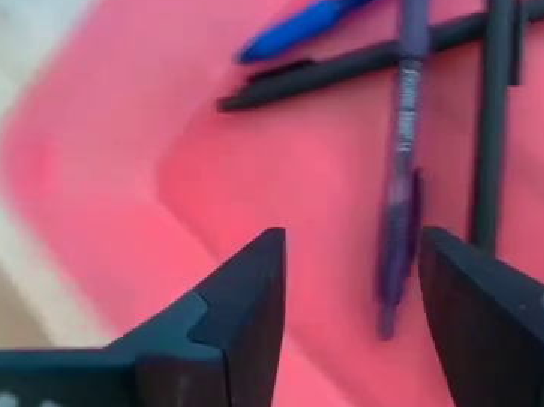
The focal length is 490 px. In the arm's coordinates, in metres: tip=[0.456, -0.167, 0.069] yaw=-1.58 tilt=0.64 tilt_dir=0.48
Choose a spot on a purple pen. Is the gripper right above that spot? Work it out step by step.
Purple pen: pixel (400, 213)
Spot straight below the gripper: (399, 251)
Gap right in the image ≈ 0.001 m
Gap up in the image ≈ 0.013 m
Image right, in the arm's axes = (cos(yaw), sin(yaw)) = (cos(-1.58), sin(-1.58)) = (-0.009, -1.000)
Image up, in the arm's axes = (-sin(yaw), cos(yaw)) = (1.000, -0.009)
Move = gap right × image right + gap up × image up = 0.001 × (-0.009, -1.000) + 0.013 × (1.000, -0.009) = (0.013, -0.001) m
Target = tip + move = (0.456, -0.167) + (0.013, -0.001) = (0.469, -0.168) m
Length of the move = √(0.013² + (-0.001)²) = 0.013 m
Lined up (within 0.02 m)? 0.013 < 0.02, so yes
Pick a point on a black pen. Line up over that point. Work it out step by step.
Black pen: pixel (304, 75)
Spot straight below the gripper: (399, 251)
Gap right in the image ≈ -0.033 m
Gap up in the image ≈ 0.067 m
Image right, in the arm's axes = (cos(yaw), sin(yaw)) = (cos(-1.58), sin(-1.58)) = (-0.009, -1.000)
Image up, in the arm's axes = (-sin(yaw), cos(yaw)) = (1.000, -0.009)
Move = gap right × image right + gap up × image up = -0.033 × (-0.009, -1.000) + 0.067 × (1.000, -0.009) = (0.067, 0.032) m
Target = tip + move = (0.456, -0.167) + (0.067, 0.032) = (0.523, -0.135) m
Length of the move = √(0.067² + 0.032²) = 0.074 m
Already lined up (within 0.02 m)? 0.074 ≥ 0.02, so no
